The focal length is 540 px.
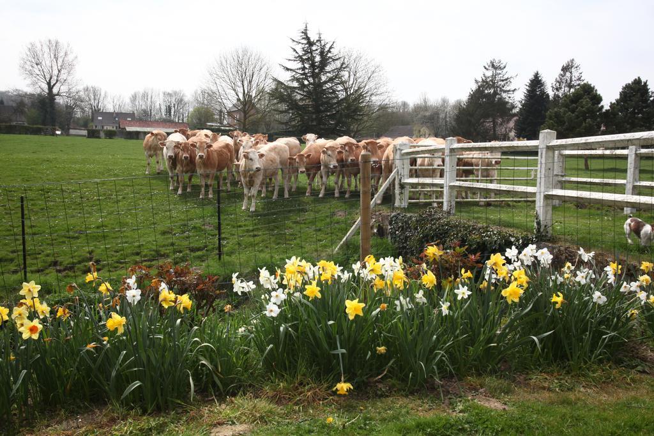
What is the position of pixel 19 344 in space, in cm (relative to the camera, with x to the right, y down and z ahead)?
(-216, 89, 376)

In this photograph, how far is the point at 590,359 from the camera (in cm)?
429

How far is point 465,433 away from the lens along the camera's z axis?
3.35 metres

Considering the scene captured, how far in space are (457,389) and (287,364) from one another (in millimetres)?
1263

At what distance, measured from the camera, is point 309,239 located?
11.3 metres

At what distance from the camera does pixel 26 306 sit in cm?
380

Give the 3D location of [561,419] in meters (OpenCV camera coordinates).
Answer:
(1.51, 1.30, 3.47)

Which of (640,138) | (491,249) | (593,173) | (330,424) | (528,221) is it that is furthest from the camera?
(593,173)

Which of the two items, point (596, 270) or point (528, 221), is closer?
point (596, 270)

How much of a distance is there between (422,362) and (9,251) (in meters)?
9.20

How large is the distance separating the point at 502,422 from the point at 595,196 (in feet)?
13.2

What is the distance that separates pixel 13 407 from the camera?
3654 millimetres

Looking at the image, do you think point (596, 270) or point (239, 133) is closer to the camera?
point (596, 270)

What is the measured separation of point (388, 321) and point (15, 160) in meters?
21.7

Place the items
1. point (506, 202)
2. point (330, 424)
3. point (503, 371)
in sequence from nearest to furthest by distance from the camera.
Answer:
point (330, 424), point (503, 371), point (506, 202)

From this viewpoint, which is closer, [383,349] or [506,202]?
[383,349]

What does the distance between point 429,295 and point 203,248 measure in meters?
6.80

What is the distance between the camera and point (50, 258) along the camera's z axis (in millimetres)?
9734

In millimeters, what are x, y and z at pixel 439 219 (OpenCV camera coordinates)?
(1811, 21, 8625)

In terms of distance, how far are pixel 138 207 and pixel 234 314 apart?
10.1m

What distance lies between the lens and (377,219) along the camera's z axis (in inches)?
431

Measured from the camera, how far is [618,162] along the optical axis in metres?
31.4

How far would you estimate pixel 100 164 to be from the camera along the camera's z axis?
22.2 m
